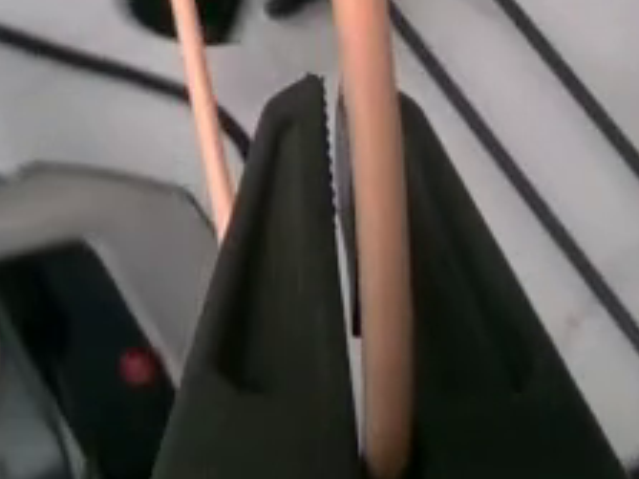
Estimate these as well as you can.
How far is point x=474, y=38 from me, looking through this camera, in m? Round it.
About 1.26 m from the camera.
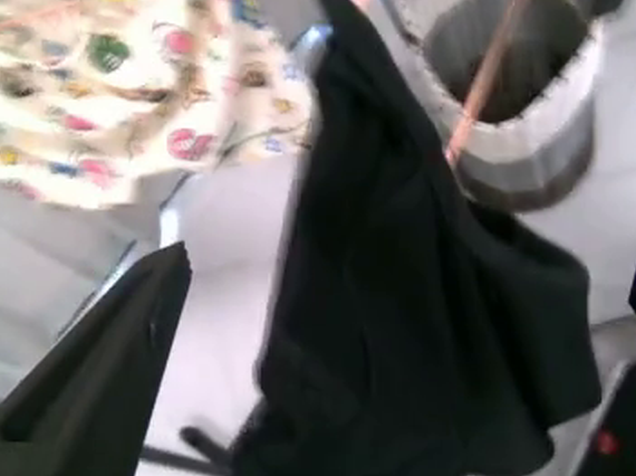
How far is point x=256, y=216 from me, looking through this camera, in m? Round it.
About 1.59 m from the camera.
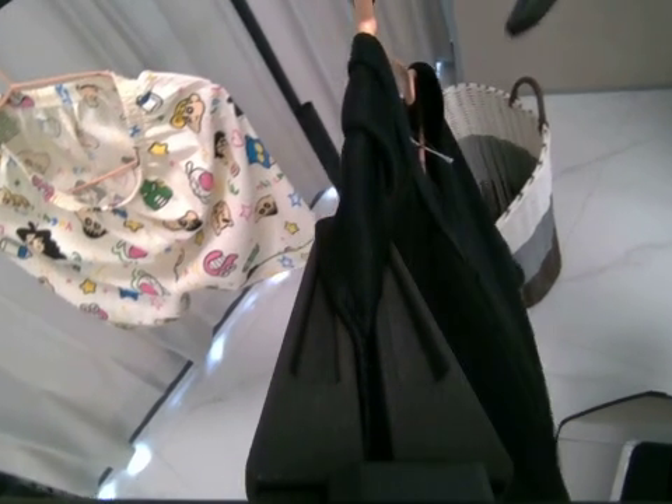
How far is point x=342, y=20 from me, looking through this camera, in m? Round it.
About 1.70 m from the camera.
